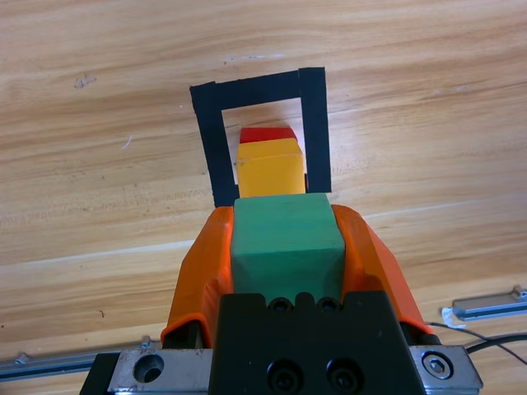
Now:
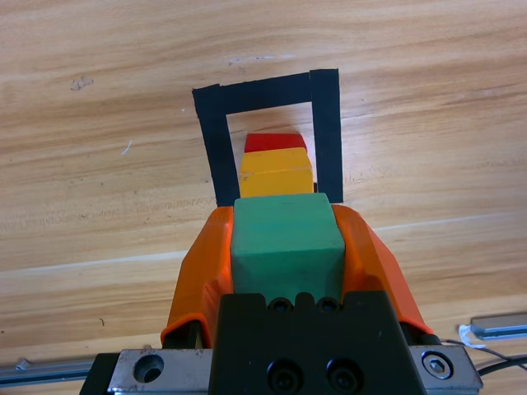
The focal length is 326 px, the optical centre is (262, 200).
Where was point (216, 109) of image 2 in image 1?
[212, 106]
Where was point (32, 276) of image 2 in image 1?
[33, 270]
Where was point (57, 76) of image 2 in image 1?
[61, 74]
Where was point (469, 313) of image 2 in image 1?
[451, 296]
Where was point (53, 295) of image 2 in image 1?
[54, 287]
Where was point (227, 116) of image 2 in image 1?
[222, 111]
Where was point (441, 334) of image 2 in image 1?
[426, 318]
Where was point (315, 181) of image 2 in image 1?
[305, 172]
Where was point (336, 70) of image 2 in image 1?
[322, 68]
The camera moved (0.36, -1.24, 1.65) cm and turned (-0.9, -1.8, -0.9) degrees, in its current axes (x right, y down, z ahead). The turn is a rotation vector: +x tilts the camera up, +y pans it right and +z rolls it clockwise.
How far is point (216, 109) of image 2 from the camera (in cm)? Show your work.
Match in image 1: (212, 106)
Lens distortion: small
With the camera's turn undone = (212, 106) rotated by (0.9, 1.8, 0.9) degrees = (224, 100)
Parallax in y = 100 - 109 = -9 px, too small to triangulate
Depth ≈ 23.2 cm
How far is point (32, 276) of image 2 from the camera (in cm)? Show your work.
Match in image 1: (33, 270)
Lens distortion: small
With the camera's turn undone = (33, 270) rotated by (0.9, 1.8, 0.9) degrees = (48, 260)
Parallax in x = 48 - 32 = 16 px
Pixels from centre = 48 - 262 = -214 px
Depth = (focal length · move right - pixels from centre · move ahead) / parallax = (326 · 0.36 - (-214) · 1.65) / 16 = (117.36 - (-353.1)) / 16 = 470.46 / 16 = 29.4 cm
